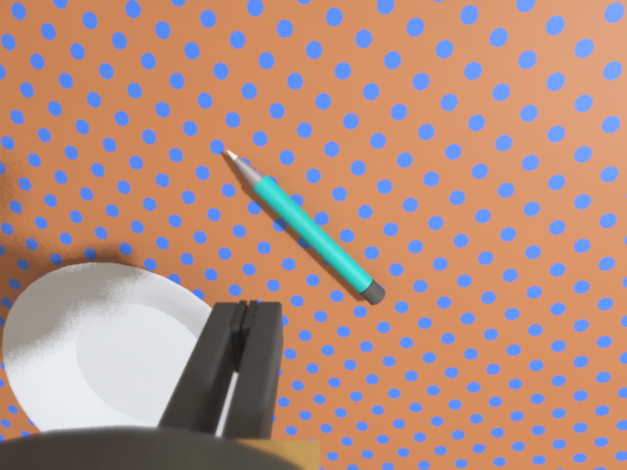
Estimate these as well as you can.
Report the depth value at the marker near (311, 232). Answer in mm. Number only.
225
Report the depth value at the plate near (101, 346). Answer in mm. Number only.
278
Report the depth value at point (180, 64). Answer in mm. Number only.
215
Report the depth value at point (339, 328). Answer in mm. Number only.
256
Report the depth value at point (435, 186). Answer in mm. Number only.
221
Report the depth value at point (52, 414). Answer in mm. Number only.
285
